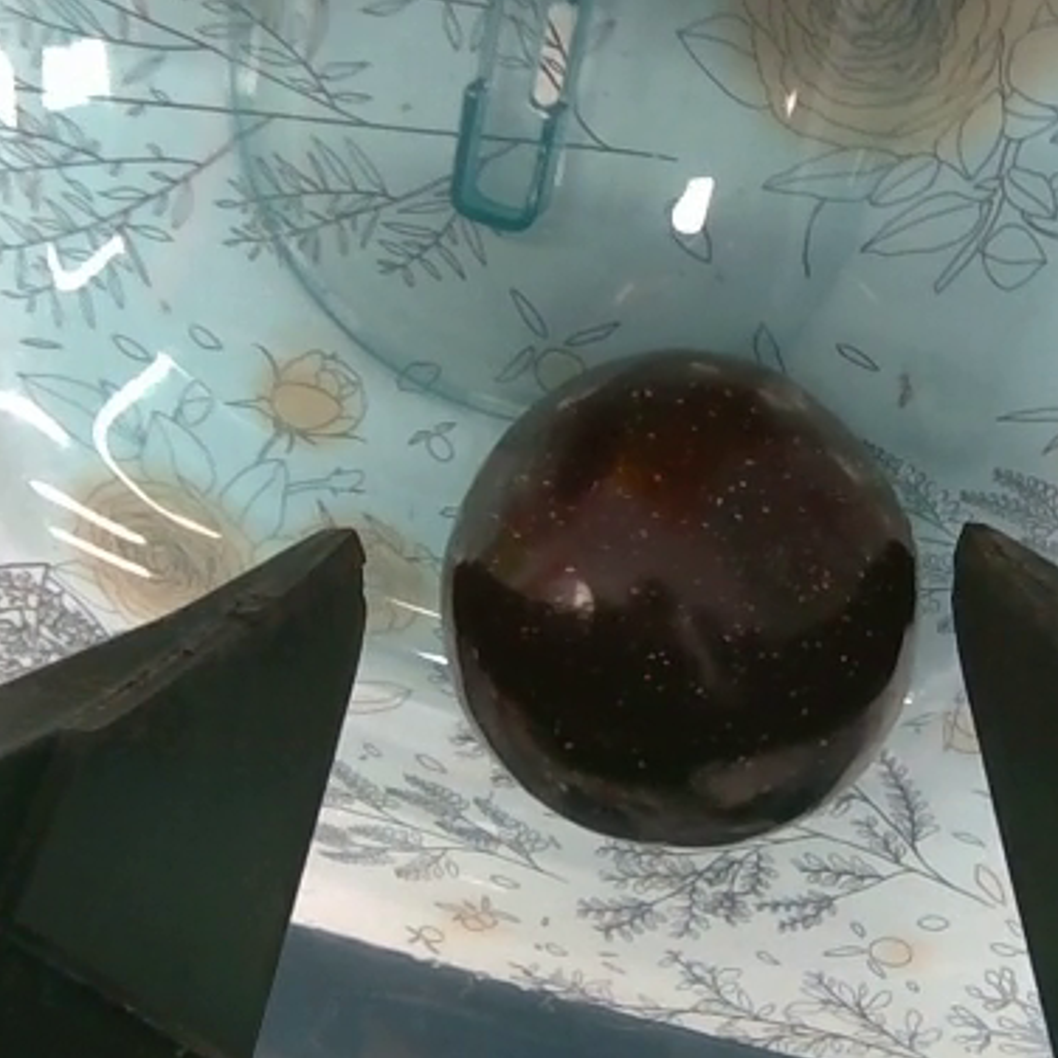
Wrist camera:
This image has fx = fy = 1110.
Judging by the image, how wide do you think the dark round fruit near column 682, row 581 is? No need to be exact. 6cm
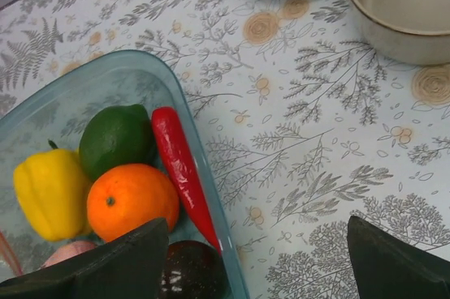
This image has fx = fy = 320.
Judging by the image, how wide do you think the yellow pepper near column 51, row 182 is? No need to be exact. 7cm
